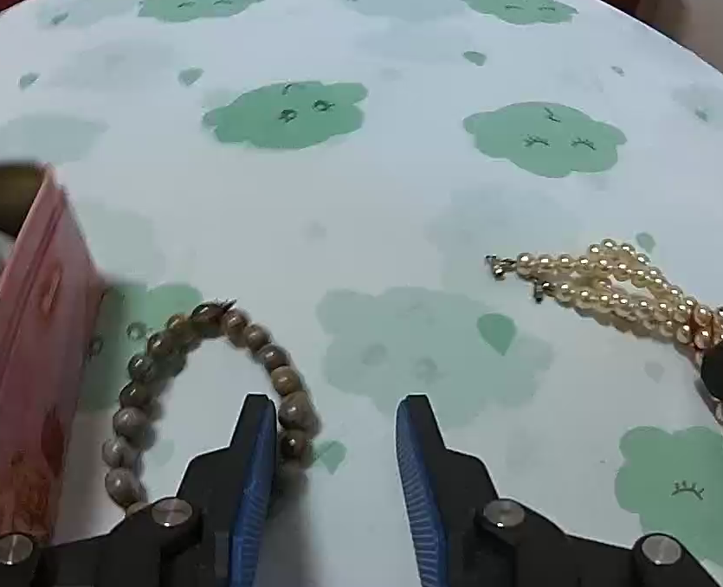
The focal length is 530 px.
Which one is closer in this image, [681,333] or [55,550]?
[55,550]

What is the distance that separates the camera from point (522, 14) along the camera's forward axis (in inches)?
10.24

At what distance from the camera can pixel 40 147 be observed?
0.607 ft

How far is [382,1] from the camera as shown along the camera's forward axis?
0.846 ft

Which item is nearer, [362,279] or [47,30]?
[362,279]

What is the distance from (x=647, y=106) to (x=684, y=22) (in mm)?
1503

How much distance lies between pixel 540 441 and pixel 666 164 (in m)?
0.142

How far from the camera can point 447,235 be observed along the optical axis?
0.169m

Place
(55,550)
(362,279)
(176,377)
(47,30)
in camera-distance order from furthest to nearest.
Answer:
1. (47,30)
2. (362,279)
3. (176,377)
4. (55,550)

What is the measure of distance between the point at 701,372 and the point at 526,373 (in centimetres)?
5.7

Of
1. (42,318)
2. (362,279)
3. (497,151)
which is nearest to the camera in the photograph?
(42,318)

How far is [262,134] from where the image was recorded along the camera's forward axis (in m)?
0.193

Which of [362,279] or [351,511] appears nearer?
[351,511]

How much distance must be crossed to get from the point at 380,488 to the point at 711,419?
10.3cm

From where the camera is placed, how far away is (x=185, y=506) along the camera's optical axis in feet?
0.258

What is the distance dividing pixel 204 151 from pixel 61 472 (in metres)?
0.123

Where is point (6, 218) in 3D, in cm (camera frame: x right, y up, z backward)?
(-10.6, 2.2, -13.3)

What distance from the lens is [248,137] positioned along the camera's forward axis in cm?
19.2

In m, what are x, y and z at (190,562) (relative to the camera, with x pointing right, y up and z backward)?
(-0.025, -0.041, -0.070)

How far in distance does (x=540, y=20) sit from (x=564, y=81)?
0.062 m

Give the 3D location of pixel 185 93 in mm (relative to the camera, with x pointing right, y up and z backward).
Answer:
(-74, 85, -207)

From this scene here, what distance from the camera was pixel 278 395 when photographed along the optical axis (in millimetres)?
135

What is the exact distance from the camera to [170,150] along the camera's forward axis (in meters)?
0.187
